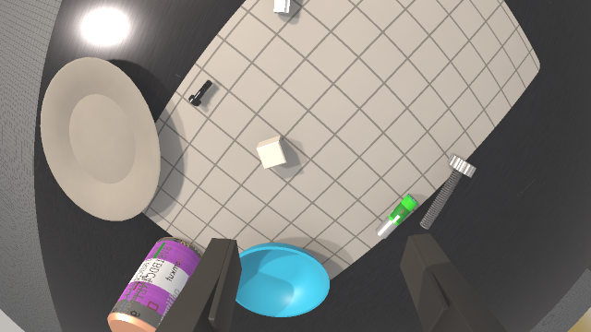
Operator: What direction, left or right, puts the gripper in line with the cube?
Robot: Left.
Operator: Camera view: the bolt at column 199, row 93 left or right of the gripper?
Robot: Left.
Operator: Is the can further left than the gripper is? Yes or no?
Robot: Yes.
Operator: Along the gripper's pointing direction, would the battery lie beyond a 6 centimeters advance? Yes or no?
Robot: Yes.
